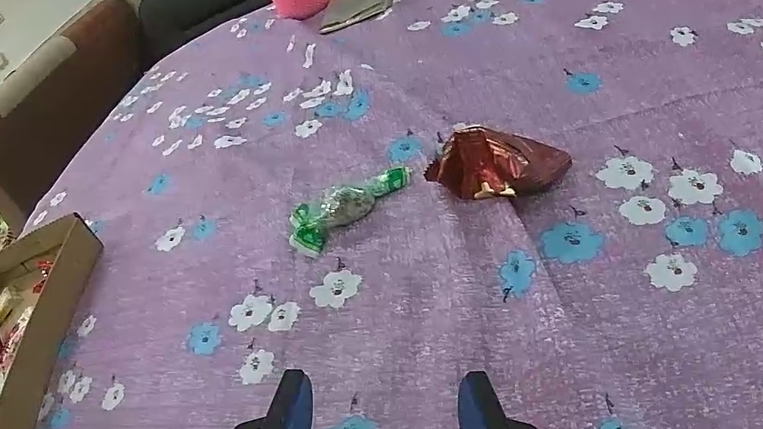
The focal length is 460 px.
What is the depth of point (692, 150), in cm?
18.9
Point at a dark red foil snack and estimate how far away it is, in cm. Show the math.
Location: (479, 162)
Edge pixels: (441, 155), (555, 182)
Apparent size = √((555 − 441)² + (182 − 155)²) = 117 px
Actual size ≈ 5.4 cm
Depth = focal length × actual size / apparent size = 460 × 5.4 / 117 = 21.2 cm
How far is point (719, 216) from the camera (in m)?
0.163
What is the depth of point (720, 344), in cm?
13.4
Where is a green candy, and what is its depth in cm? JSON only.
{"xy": [341, 206], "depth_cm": 23.5}
